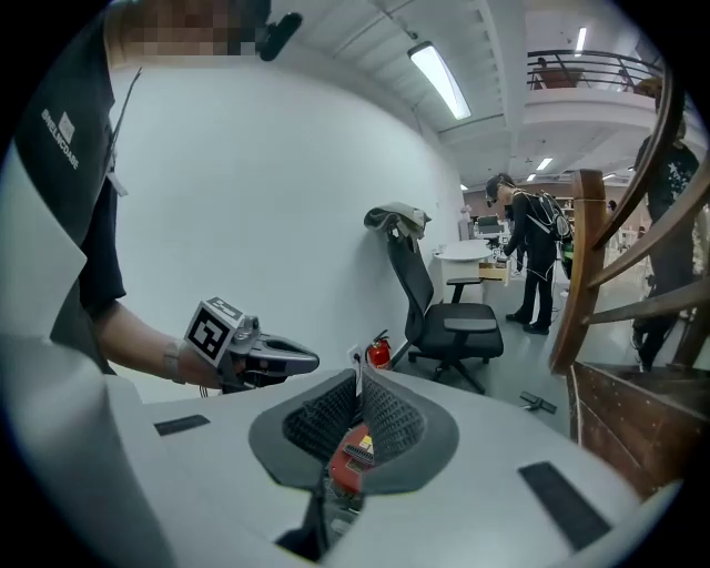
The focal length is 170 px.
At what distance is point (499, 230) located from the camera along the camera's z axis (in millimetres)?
4280

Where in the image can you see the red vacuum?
(352,455)

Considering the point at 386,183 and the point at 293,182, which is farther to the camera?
the point at 386,183

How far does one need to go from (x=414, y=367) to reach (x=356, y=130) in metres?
1.891

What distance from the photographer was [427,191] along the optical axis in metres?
1.725

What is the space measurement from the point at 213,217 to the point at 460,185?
430.9 cm

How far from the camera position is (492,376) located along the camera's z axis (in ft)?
3.188

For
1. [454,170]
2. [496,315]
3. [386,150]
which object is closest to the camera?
[386,150]

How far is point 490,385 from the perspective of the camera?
2.979 feet

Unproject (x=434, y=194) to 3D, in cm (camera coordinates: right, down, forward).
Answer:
(97.6, -113.3, 187.3)

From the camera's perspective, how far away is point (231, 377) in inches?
7.53

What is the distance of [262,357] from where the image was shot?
209mm

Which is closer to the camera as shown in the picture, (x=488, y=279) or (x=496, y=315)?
(x=488, y=279)

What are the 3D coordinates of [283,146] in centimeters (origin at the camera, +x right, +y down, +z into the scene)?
(-35.2, -65.7, 63.5)

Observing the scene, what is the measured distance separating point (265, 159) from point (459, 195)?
3700mm

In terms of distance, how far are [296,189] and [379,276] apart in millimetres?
754

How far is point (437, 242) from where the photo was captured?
191.8 centimetres

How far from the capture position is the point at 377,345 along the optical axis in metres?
1.050
